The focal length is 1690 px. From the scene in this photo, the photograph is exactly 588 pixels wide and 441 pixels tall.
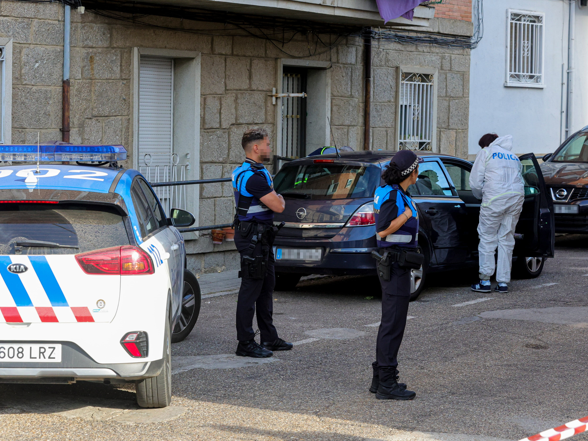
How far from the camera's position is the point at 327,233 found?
17288mm

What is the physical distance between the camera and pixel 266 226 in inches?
518

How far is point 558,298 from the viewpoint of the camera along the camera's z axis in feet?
61.3

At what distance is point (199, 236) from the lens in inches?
914

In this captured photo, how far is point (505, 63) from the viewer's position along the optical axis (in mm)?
34779

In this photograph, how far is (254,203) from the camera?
517 inches

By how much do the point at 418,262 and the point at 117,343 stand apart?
2.44 meters

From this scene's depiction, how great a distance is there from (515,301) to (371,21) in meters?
9.37

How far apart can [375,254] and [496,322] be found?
510 centimetres

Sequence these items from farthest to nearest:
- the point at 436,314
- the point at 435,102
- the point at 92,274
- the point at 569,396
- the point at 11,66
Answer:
the point at 435,102
the point at 11,66
the point at 436,314
the point at 569,396
the point at 92,274

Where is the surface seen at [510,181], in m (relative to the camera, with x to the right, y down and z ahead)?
(2.41, -0.43, 18.89)

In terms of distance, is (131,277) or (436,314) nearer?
(131,277)

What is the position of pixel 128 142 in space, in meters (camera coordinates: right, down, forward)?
(-2.20, -1.04, 22.52)

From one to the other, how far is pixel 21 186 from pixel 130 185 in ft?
3.24

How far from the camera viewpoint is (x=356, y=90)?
2897 cm

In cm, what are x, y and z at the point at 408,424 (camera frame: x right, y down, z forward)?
(68, 120, 1002)

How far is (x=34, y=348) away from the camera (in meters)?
9.21

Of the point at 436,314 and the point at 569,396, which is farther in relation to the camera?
the point at 436,314

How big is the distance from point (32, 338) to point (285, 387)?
110 inches

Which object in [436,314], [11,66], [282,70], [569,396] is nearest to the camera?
[569,396]

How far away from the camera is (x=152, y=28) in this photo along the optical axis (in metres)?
22.7

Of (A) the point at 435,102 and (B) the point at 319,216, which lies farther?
(A) the point at 435,102

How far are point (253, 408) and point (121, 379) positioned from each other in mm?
1351
